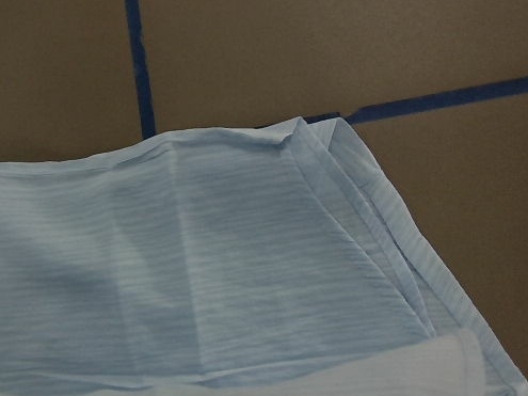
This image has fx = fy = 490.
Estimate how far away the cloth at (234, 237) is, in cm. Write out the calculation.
Real size ~ 15.9 cm
Edges: (217, 387), (248, 129)
Size in pixels = sqrt((248 - 217)**2 + (387 - 129)**2) = 260 px
Distance from the camera = focal length * real size / size in pixels = 490 * 15.9 / 260 = 30.0 cm
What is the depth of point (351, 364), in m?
0.275
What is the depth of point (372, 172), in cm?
30.0
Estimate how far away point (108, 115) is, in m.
0.343
